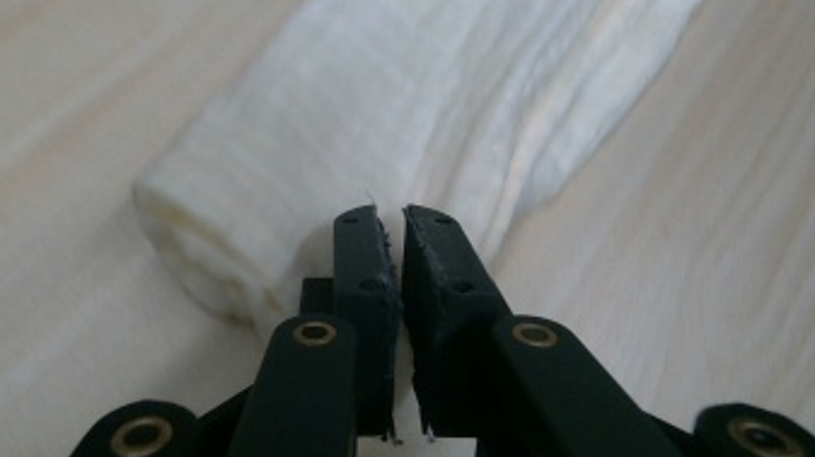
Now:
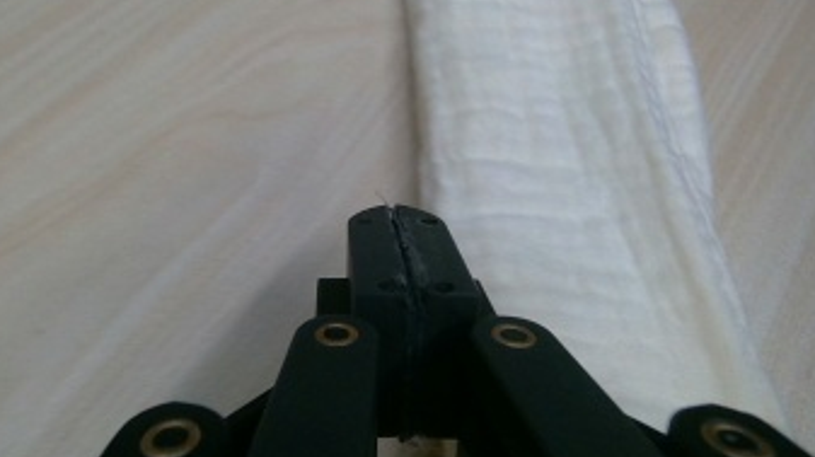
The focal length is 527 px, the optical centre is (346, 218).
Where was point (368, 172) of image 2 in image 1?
[270, 35]
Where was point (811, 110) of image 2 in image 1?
[705, 9]
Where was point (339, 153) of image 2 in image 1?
[244, 15]
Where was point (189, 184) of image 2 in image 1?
[90, 34]
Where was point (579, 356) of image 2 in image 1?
[454, 207]
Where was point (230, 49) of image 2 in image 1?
out of view
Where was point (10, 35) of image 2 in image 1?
out of view
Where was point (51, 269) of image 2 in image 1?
out of view
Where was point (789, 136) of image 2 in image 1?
[681, 31]
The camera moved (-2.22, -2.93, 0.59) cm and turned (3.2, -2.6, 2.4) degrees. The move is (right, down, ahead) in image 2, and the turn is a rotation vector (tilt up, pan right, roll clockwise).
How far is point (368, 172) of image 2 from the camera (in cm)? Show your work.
In image 1: (270, 35)
Lens distortion: small
Corrected for the turn = (270, 35) rotated by (-3.2, 2.6, -2.4) degrees = (289, 71)
Disparity in y = 71 - 172 = -101 px
Pixels from centre = 71 - 218 = -147 px
Depth = (focal length * move down - pixels from centre * move ahead) / disparity = (527 * (-2.93) - (-147) * 0.59) / (-101) = (-1544.11 - (-86.73)) / (-101) = -1457.38 / (-101) = 14.4 cm
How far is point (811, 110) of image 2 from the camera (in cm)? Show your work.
In image 1: (705, 9)
Lens distortion: small
Corrected for the turn = (705, 9) rotated by (-3.2, 2.6, -2.4) degrees = (724, 21)
Disparity in y = 21 - 110 = -89 px
Pixels from centre = 21 - 218 = -197 px
Depth = (focal length * move down - pixels from centre * move ahead) / disparity = (527 * (-2.93) - (-197) * 0.59) / (-89) = (-1544.11 - (-116.23)) / (-89) = -1427.88 / (-89) = 16.0 cm
